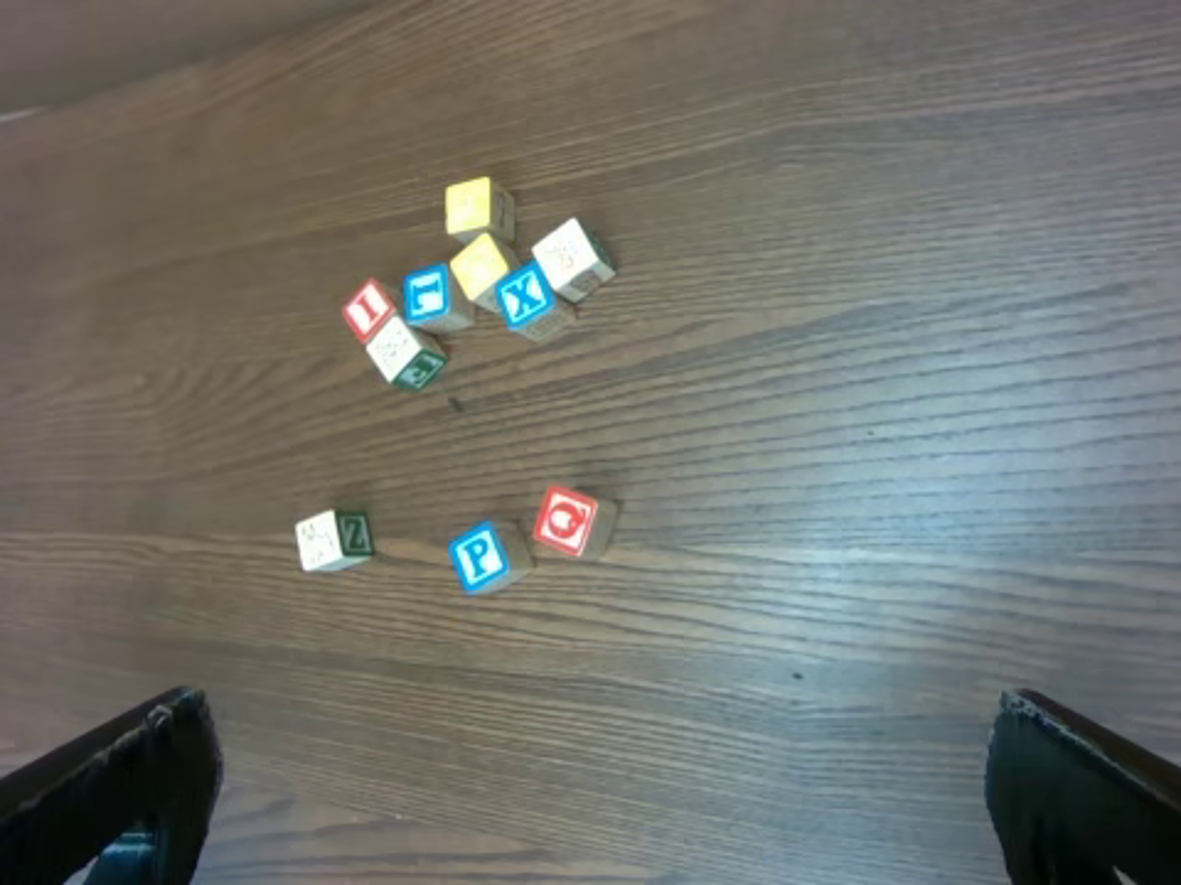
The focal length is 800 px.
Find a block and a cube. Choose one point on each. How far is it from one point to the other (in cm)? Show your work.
Block: pixel (493, 564), depth: about 42.4 cm
Cube: pixel (335, 532), depth: about 47.2 cm
Difference in the image plane: about 10.0 cm
Depth difference = 47.2 - 42.4 = 4.8 cm
Straight-line distance = sqrt(difference in the image plane^2 + depth difference^2) = sqrt(10.0^2 + 4.8^2) = 11.1 cm
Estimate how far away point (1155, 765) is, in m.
0.07
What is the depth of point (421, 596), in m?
0.48
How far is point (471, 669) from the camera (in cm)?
45.6
